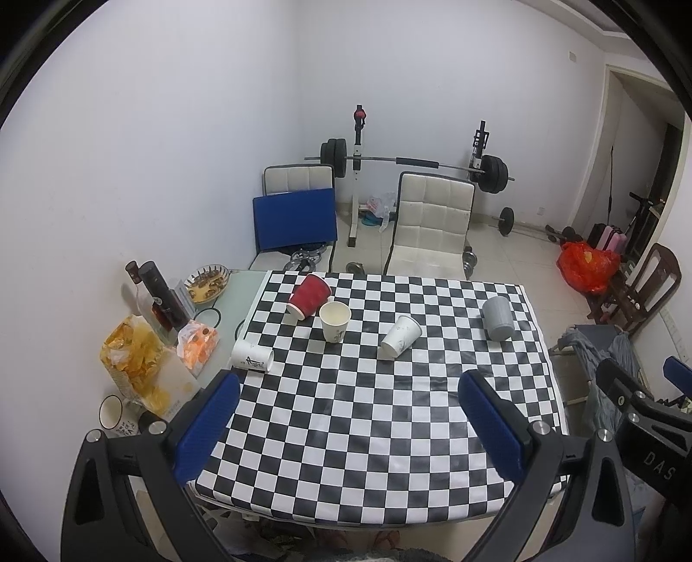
**Question:** Can you tell if the grey cup at (x=497, y=319) is more than 30 cm away from the camera? Answer yes or no.
**Answer:** Yes.

**Question:** Can you tell if the red cup at (x=309, y=296) is more than 40 cm away from the camera? Answer yes or no.
**Answer:** Yes.

**Question:** Can you tell if the upright cup at (x=334, y=321) is more than 100 cm away from the camera? Answer yes or no.
**Answer:** No.

**Question:** Can you tell if the white cup at (x=401, y=336) is more than 30 cm away from the camera? Answer yes or no.
**Answer:** Yes.

**Question:** Can you tell if the spot at pixel (x=264, y=426) is more than 30 cm away from the camera? Answer yes or no.
**Answer:** Yes.

**Question:** Can you tell if the spot at pixel (x=388, y=311) is more than 100 cm away from the camera? Answer yes or no.
**Answer:** No.

**Question:** Between the spot at pixel (x=296, y=207) and the spot at pixel (x=430, y=151), which is at greater depth?
**Answer:** The spot at pixel (x=430, y=151) is more distant.

**Question:** Find out if the spot at pixel (x=412, y=456) is farther than 100 cm from the camera
Answer yes or no.
**Answer:** No.

